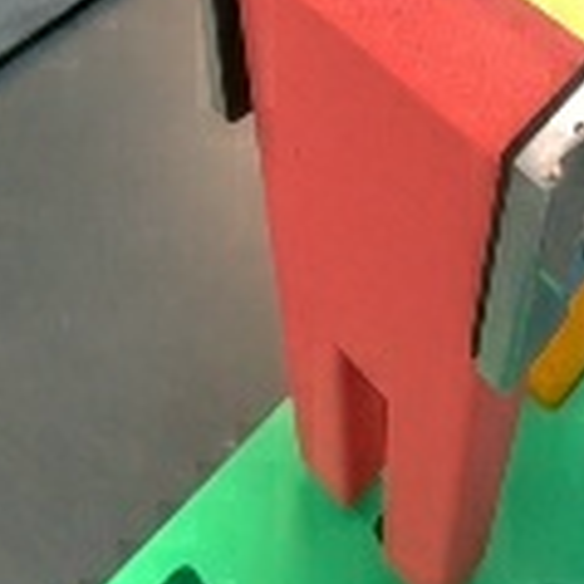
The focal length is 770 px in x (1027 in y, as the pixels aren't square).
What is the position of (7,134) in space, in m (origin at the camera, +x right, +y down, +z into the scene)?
(-0.152, -0.063, 0.425)

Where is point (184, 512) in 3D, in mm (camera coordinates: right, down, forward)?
(-36, 56, 260)

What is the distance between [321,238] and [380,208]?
0.025 m

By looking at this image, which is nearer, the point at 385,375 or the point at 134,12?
the point at 385,375

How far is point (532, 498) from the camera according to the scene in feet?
0.826

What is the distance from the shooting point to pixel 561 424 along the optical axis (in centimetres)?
26.4

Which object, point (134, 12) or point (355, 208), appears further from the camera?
point (134, 12)

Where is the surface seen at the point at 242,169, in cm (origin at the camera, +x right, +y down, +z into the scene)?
(-2.5, -4.7, 40.0)

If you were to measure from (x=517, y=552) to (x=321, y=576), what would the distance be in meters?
0.065

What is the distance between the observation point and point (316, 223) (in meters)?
0.156

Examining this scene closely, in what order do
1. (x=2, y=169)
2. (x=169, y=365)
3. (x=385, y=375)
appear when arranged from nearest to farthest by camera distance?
1. (x=385, y=375)
2. (x=169, y=365)
3. (x=2, y=169)

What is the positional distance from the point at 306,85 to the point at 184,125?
0.293 m

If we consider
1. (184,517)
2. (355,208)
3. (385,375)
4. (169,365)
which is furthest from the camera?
(169,365)

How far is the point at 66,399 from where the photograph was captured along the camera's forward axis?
0.344 meters

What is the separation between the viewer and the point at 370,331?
0.527ft

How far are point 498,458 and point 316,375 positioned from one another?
5.0 cm

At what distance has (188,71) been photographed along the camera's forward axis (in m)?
0.438

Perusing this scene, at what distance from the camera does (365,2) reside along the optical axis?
123mm

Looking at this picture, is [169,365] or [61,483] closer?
[61,483]

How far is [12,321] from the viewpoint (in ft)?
1.203

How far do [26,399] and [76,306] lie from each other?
0.135 ft

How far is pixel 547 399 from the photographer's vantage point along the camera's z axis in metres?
0.265

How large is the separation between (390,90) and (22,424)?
0.879 feet
